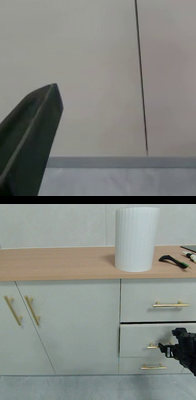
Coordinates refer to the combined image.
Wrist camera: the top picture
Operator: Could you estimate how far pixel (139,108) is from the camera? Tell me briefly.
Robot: Seen from the camera, pixel (139,108) lies at a depth of 67.5cm.
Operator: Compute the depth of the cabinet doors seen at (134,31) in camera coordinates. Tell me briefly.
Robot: The depth of the cabinet doors seen at (134,31) is 56.1cm.
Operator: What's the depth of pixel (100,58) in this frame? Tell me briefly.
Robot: Pixel (100,58) sits 60.7cm from the camera.
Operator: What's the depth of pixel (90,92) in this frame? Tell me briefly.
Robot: Pixel (90,92) lies at roughly 66.5cm from the camera.
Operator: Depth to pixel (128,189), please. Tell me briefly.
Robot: In this image, the depth of pixel (128,189) is roughly 82.7cm.
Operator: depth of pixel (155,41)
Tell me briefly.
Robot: In this image, the depth of pixel (155,41) is roughly 56.5cm.
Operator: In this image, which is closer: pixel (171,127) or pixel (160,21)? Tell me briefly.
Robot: Checking pixel (171,127) against pixel (160,21), the one with less depth is pixel (160,21).
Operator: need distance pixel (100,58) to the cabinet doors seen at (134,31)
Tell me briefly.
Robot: The distance from pixel (100,58) to the cabinet doors seen at (134,31) is 8.2cm.
